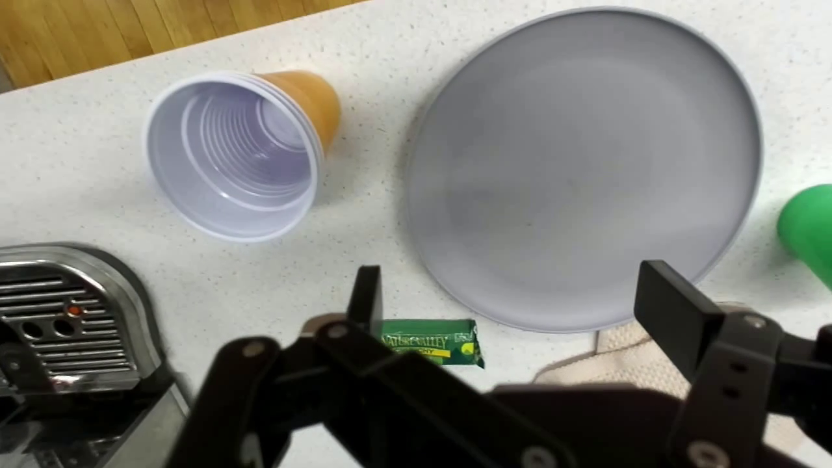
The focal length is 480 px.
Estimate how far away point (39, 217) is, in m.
0.42
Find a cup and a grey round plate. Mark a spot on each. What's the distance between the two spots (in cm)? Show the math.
Cup: pixel (241, 127), depth ~ 32.2 cm
Grey round plate: pixel (585, 164), depth ~ 36.7 cm
Offset in the image plane ~ 24.9 cm
Depth offset = 36.7 - 32.2 = 4.5 cm
Straight-line distance = sqrt(offset in the image plane**2 + depth offset**2) = sqrt(24.9**2 + 4.5**2) = 25.3 cm
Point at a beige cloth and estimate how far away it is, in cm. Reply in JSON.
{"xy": [628, 359], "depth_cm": 43.5}
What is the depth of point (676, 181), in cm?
36.6
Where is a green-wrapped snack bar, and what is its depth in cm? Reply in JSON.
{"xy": [440, 338], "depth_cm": 43.7}
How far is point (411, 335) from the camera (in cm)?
43.8
